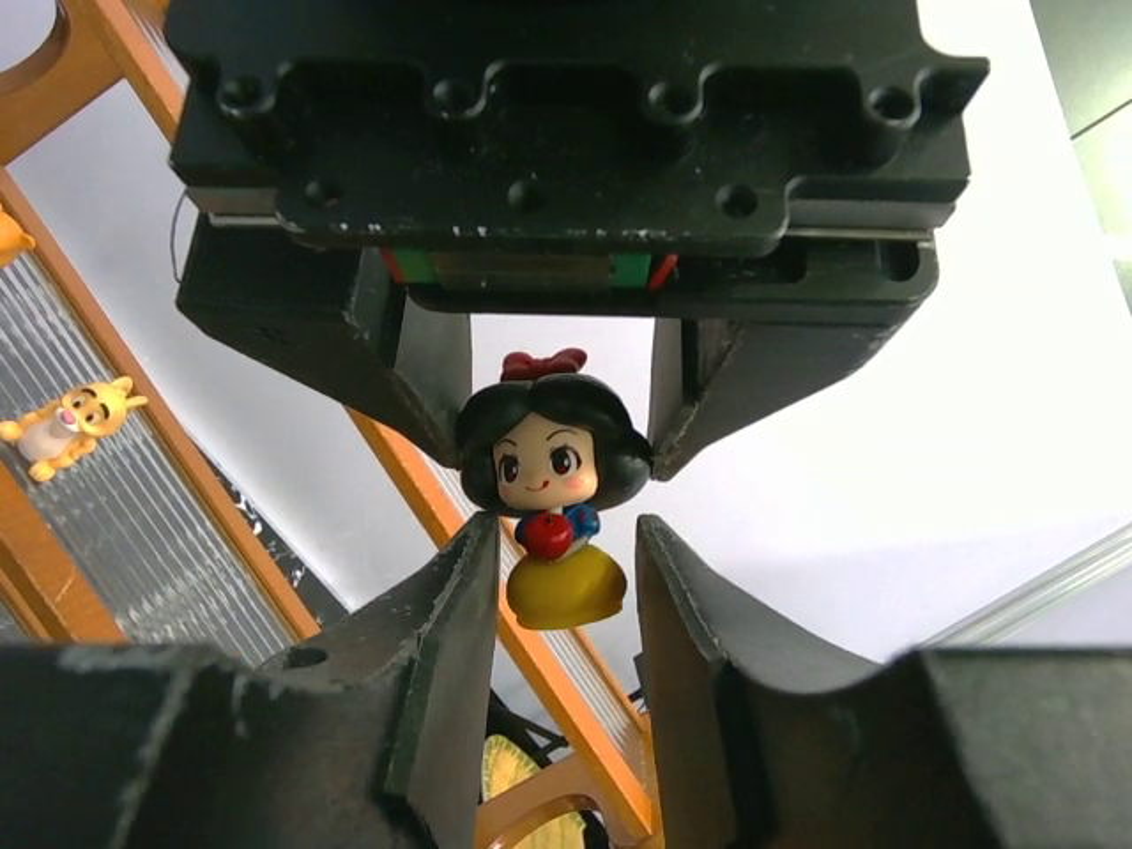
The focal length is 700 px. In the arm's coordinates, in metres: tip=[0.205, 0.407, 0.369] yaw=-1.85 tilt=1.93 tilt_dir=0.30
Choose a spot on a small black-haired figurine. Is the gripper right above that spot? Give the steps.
Small black-haired figurine: at (549, 478)
Going straight down, the gripper lands at: (564, 522)
Gap right in the image ~ -0.013 m
Gap up in the image ~ -0.014 m (measured parallel to the ground, though from here the point appears above the landing spot)
Image right, in the arm's axes = (cos(yaw), sin(yaw)) = (cos(-1.85), sin(-1.85)) = (-0.276, -0.961)
Image up, in the arm's axes = (-sin(yaw), cos(yaw)) = (0.961, -0.276)
Move = gap right * image right + gap up * image up = -0.013 * (-0.276, -0.961) + (-0.014) * (0.961, -0.276) = (-0.010, 0.016) m
Target = tip + move = (0.205, 0.407) + (-0.010, 0.016) = (0.195, 0.423) m
Distance to move = sqrt((-0.010)**2 + 0.016**2) = 0.019 m
Lined up (within 0.02 m)? 0.019 < 0.02, so yes
